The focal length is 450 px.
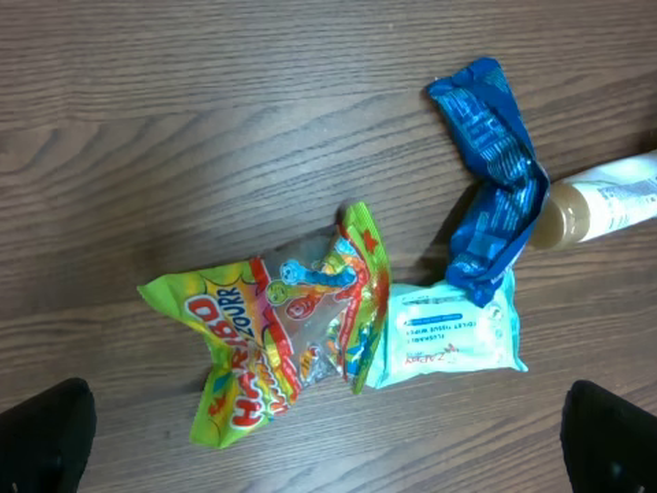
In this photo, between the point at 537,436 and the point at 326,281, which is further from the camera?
the point at 537,436

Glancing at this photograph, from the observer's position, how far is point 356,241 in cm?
31.0

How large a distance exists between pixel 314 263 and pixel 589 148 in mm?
255

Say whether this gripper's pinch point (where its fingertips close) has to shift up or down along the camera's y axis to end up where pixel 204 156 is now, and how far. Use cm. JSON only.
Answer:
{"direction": "up", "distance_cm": 9.7}

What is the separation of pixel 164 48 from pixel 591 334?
1.377 feet

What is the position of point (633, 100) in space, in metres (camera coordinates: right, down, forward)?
(0.258, -0.124, 0.377)

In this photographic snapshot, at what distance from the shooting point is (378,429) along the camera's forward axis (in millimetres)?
367

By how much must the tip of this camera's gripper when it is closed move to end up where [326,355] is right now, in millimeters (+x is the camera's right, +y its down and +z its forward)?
(1, 44, 222)

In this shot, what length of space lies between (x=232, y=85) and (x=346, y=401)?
0.841 ft

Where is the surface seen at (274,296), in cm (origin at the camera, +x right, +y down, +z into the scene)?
(-3.5, 3.2, 28.6)

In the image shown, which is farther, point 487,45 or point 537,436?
point 537,436

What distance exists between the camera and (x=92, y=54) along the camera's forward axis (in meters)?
0.290

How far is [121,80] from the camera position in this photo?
296 mm

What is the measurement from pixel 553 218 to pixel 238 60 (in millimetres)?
255

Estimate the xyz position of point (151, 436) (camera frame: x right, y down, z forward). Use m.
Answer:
(-0.133, 0.142, 0.329)

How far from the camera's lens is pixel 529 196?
12.87 inches

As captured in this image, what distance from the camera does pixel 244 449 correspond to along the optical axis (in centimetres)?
34.5

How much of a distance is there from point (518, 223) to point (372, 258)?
112 mm

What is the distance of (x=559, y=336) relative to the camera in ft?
1.284

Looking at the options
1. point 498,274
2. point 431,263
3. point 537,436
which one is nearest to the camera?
point 498,274

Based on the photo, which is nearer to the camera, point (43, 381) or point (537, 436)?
point (43, 381)

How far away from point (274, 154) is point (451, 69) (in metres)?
0.151

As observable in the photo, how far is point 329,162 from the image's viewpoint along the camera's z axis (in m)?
0.331

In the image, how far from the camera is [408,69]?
335 mm

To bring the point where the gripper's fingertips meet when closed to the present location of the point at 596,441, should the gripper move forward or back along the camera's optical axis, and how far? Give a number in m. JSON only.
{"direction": "back", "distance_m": 0.019}

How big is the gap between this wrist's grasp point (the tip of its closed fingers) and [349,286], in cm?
21.4

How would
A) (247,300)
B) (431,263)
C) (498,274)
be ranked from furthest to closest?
(431,263) > (498,274) > (247,300)
